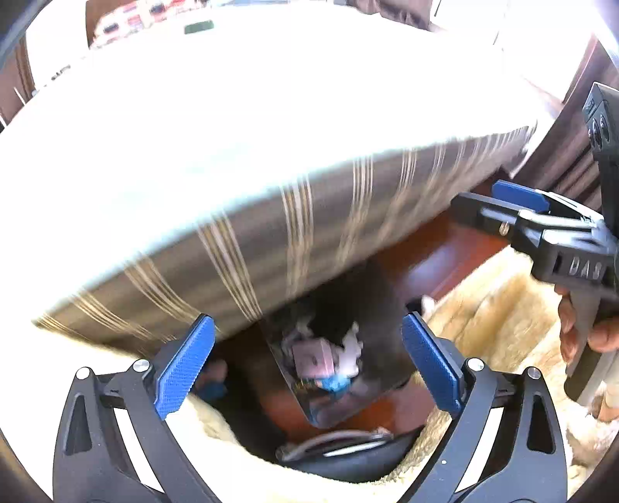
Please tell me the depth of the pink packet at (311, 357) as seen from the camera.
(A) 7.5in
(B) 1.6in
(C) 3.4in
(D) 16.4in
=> D
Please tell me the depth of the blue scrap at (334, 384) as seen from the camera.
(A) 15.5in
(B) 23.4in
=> A
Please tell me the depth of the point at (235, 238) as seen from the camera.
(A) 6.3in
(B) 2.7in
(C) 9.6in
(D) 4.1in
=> D
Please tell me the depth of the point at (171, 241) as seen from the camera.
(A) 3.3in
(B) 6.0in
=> A
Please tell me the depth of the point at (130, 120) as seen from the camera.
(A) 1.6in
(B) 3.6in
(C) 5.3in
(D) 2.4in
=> D
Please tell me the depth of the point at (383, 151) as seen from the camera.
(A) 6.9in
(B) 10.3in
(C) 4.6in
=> C
